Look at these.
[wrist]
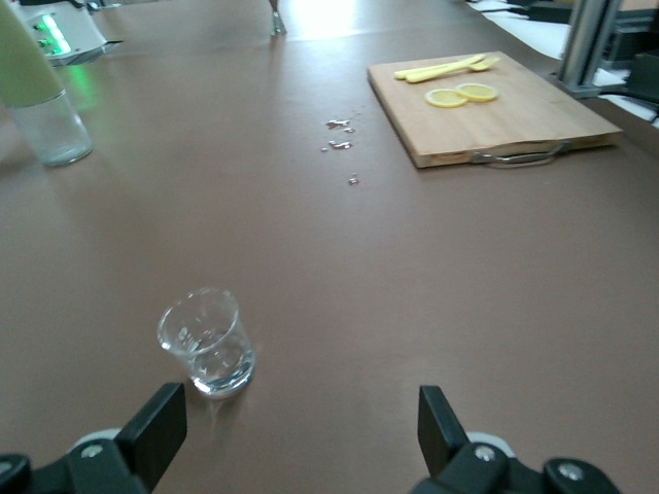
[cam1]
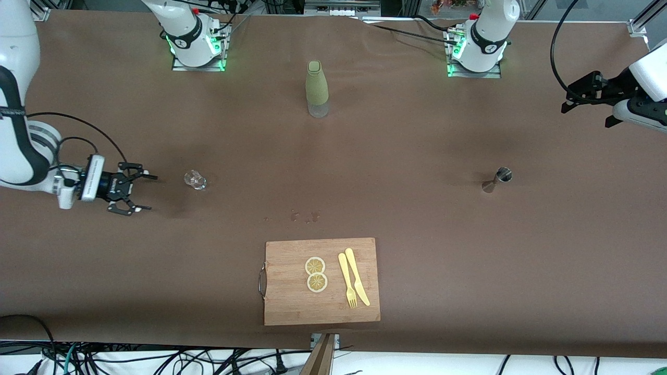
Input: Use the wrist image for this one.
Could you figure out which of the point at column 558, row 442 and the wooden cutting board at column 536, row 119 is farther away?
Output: wooden cutting board at column 536, row 119
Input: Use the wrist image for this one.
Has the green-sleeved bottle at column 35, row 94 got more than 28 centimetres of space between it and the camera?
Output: yes
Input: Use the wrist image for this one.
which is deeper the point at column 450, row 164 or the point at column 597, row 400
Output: point at column 450, row 164
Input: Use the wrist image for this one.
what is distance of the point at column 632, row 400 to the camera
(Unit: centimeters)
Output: 23.9
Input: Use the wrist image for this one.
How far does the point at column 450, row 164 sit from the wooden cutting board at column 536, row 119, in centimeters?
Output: 13.4
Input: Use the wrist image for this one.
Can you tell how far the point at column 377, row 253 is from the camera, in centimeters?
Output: 35.5
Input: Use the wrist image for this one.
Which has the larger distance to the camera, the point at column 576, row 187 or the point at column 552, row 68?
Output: point at column 552, row 68
